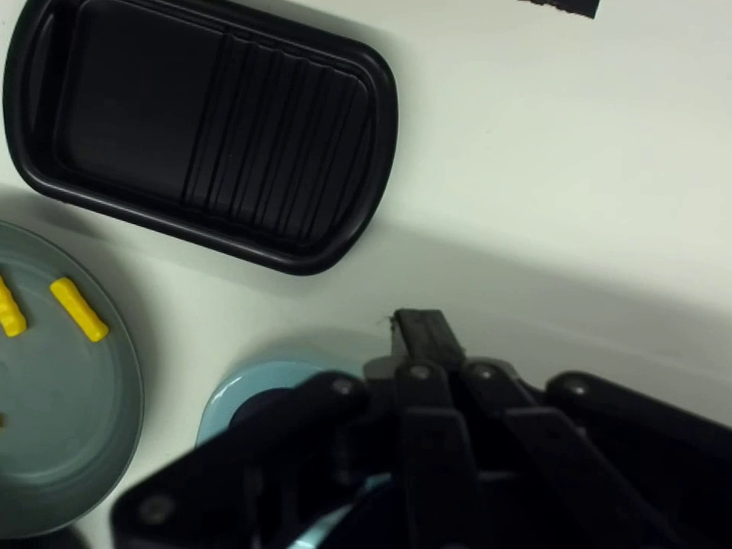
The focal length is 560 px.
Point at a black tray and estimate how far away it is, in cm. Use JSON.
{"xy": [200, 113], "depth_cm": 38.7}
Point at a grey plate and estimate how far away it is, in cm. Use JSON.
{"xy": [27, 477], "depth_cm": 44.8}
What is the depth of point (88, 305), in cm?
41.4
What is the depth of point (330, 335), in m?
0.413
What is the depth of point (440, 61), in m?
0.370
